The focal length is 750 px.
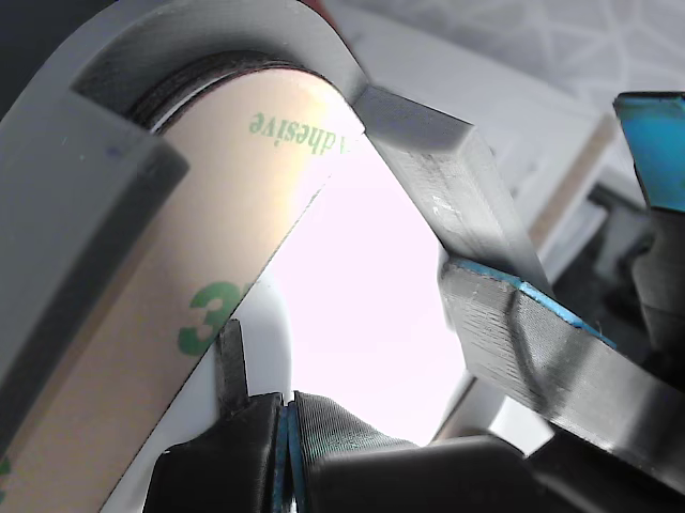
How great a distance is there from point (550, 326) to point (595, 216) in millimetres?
2040

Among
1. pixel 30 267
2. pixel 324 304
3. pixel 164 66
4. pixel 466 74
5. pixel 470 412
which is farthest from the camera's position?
pixel 466 74

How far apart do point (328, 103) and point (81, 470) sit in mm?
64

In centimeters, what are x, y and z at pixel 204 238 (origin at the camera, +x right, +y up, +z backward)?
(-2.0, 0.5, -9.6)

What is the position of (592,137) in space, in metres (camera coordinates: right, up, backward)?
(0.609, 0.352, -1.774)

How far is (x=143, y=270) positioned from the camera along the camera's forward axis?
90mm

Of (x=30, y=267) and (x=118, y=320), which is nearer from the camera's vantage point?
(x=30, y=267)

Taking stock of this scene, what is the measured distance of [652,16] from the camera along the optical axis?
2.033 m

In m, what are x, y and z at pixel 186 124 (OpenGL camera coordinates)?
(-0.020, 0.018, -0.085)

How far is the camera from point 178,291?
0.315ft

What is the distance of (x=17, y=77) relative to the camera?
0.308ft

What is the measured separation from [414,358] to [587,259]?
199.0 centimetres

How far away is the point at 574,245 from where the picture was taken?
80.56 inches

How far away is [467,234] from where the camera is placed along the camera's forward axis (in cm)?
13.5

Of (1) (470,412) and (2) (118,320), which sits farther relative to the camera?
(1) (470,412)

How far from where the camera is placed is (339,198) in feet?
0.380

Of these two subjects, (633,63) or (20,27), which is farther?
(633,63)

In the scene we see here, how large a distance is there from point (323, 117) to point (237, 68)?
0.057ft

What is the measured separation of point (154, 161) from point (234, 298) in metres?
0.042

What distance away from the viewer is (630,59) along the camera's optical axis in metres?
2.022

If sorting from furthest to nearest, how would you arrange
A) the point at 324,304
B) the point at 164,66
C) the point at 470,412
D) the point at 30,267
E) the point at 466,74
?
the point at 466,74 > the point at 470,412 > the point at 324,304 > the point at 164,66 > the point at 30,267

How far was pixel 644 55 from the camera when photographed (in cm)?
202.1

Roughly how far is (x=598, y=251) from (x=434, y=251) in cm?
201.2
